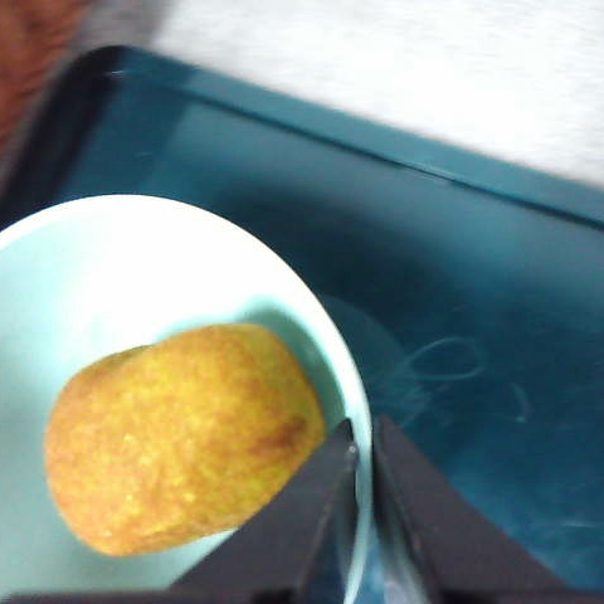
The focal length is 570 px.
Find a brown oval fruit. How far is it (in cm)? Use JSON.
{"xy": [175, 434], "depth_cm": 12.6}
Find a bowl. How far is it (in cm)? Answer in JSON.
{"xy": [95, 277], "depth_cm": 15.1}
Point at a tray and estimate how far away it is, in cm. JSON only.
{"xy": [553, 330], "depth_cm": 17.1}
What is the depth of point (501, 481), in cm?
16.6
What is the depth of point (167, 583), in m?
0.158
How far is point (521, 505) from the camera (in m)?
0.164
